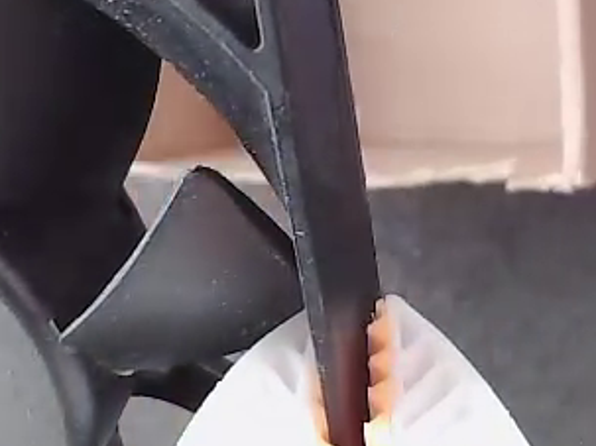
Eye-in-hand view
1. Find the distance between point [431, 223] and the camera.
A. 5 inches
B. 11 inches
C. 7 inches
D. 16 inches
D.
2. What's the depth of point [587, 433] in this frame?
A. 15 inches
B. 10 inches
A.
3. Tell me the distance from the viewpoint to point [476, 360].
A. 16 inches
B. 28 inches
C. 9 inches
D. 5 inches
A.
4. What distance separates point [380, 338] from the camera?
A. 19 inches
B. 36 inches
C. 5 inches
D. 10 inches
C.
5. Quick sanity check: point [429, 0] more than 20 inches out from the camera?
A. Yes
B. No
B.
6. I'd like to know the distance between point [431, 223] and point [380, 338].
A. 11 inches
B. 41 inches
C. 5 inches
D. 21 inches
A.
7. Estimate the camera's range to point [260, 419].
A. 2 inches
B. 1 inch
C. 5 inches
C.
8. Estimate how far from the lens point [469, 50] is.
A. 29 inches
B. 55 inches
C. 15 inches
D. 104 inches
C.
